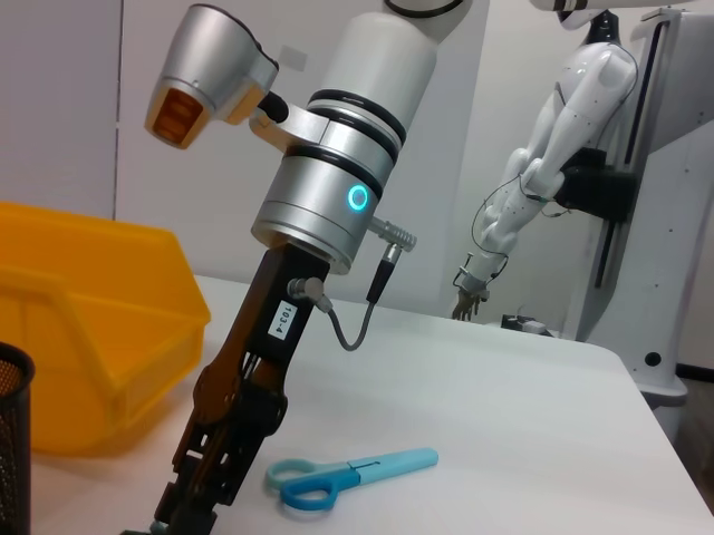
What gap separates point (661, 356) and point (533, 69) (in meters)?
1.116

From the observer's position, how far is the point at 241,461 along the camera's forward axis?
0.328 meters

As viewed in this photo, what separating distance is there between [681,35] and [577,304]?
0.783m

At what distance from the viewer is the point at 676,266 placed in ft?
6.090

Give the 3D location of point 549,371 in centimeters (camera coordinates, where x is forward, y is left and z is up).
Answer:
(66.0, -19.3, -9.8)

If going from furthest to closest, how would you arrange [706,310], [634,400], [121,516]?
[706,310] → [634,400] → [121,516]

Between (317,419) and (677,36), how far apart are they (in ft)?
5.467

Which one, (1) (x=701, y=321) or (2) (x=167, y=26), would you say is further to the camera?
(1) (x=701, y=321)

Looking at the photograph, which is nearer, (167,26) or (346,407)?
(346,407)

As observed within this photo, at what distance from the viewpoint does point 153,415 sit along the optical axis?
0.483 m

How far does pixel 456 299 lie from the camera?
2.055 meters

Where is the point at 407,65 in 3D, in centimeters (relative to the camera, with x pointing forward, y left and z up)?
(39.8, -3.4, 12.0)

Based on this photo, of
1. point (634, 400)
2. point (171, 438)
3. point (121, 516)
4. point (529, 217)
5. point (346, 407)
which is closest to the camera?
point (121, 516)

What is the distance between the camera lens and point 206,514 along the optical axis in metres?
0.322

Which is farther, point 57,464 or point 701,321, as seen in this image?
point 701,321

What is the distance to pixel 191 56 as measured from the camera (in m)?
0.343

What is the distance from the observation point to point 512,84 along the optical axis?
2.468 m

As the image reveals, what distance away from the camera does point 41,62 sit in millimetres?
644

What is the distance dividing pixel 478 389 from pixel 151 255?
29.9 centimetres

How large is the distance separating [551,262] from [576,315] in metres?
0.421

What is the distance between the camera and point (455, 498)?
1.414 feet

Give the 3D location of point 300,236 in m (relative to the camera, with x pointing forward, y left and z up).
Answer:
(0.354, 0.026, 0.018)

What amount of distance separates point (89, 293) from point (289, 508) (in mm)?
235
